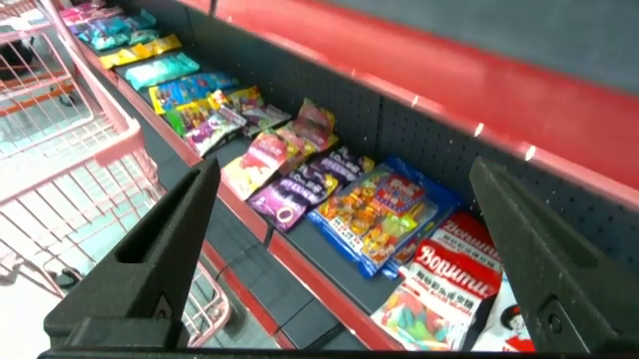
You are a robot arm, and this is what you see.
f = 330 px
Prompt: Determine whether the surface at (555, 47) is positioned at a distance of less than 10 centimeters from the camera.
Response: no

Prompt: Determine whether the surface at (469, 38) is positioned at a distance of less than 30 centimeters from the camera.
Response: yes

Prompt: Determine whether the surface at (297, 343) is positioned at a distance of less than 200 centimeters from the camera.
Response: yes

Prompt: Determine whether the surface at (351, 108) is positioned at a distance of less than 40 centimeters from the camera.
Response: no

